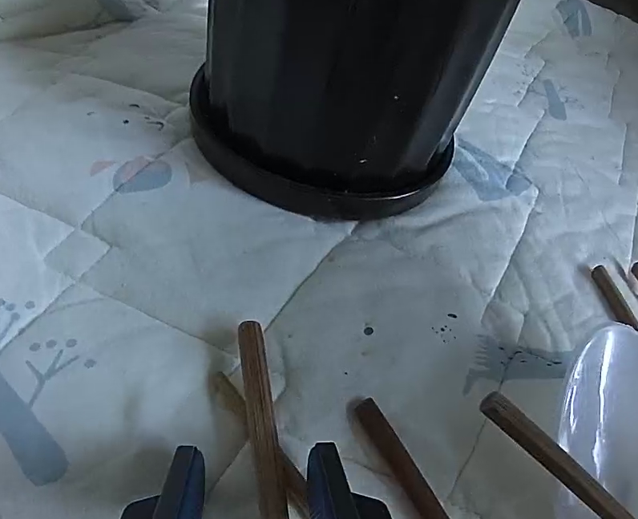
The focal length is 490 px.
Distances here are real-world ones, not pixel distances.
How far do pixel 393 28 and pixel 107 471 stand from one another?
0.472ft

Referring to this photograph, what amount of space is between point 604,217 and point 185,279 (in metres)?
0.211

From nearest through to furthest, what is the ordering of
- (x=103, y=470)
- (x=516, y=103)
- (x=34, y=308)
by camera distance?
(x=103, y=470)
(x=34, y=308)
(x=516, y=103)

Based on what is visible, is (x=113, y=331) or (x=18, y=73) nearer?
(x=113, y=331)

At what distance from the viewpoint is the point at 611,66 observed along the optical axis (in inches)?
14.06

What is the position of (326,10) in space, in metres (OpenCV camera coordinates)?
(0.004, -0.069, 0.124)

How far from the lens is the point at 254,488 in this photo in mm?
121

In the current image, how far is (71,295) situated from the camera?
0.469 feet

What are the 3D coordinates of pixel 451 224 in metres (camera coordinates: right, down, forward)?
(0.054, -0.015, 0.197)

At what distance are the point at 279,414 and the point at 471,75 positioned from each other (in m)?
0.125

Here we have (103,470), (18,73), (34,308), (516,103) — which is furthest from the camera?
(516,103)

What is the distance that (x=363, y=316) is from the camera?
16.1 cm

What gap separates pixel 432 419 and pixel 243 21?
0.446 ft

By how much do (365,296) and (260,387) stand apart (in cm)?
5.2

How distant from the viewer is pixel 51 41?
224 millimetres

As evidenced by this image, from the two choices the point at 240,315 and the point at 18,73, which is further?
the point at 18,73

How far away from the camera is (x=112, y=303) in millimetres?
145

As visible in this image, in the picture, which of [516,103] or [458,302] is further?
[516,103]

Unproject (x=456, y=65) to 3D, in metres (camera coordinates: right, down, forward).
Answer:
(0.044, -0.061, 0.142)

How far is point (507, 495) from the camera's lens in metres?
0.135

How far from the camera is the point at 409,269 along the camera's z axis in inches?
7.00

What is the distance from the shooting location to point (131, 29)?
0.238 meters

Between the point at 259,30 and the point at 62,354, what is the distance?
114 millimetres
